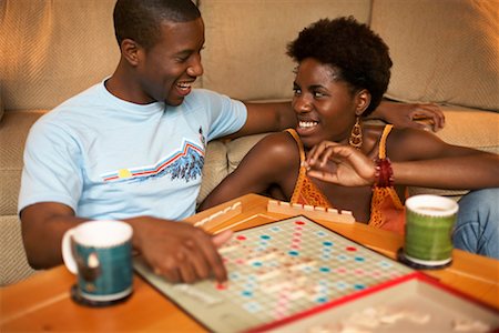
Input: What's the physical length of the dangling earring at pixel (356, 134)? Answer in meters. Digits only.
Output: 0.07
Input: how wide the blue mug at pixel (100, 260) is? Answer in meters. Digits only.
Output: 0.10
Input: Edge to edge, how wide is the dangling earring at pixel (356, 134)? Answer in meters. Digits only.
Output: 0.02
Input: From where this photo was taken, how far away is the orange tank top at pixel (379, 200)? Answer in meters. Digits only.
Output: 2.11
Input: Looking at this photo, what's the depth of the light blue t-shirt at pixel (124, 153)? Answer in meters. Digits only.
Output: 1.95
